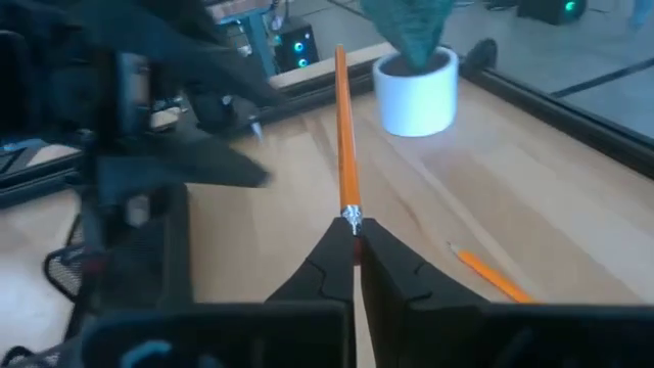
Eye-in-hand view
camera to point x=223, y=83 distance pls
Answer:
0.138 meters.
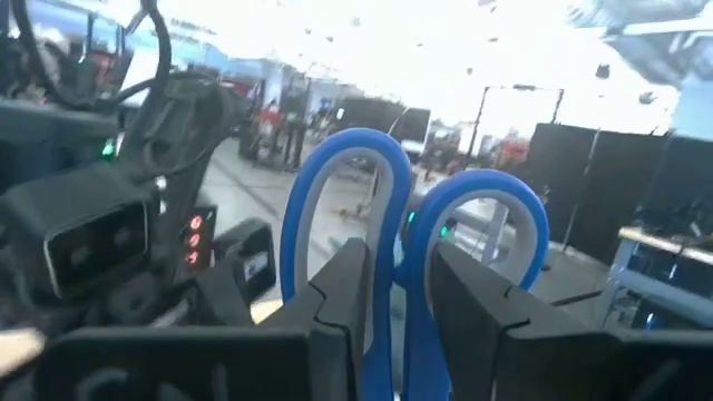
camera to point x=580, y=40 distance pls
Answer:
4.127 meters.
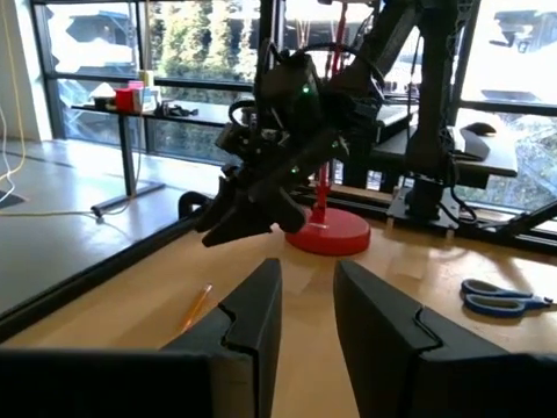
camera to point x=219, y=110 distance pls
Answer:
2.605 meters.
